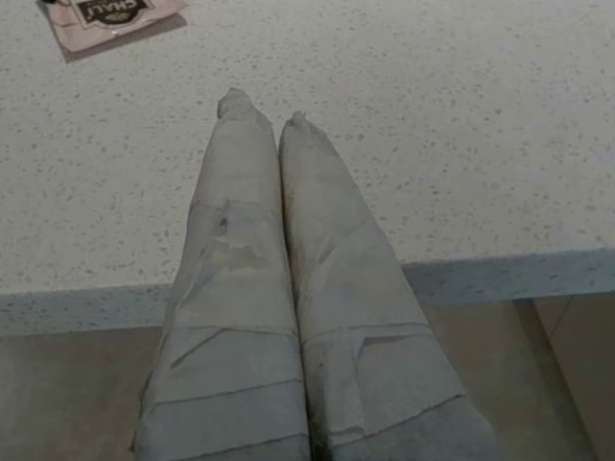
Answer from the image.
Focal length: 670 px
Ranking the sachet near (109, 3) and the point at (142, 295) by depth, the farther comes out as the sachet near (109, 3).
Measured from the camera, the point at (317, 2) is 473 mm away.
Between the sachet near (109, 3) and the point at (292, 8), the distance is 131 mm.
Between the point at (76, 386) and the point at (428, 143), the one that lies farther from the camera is the point at (76, 386).
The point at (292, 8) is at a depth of 467 mm.
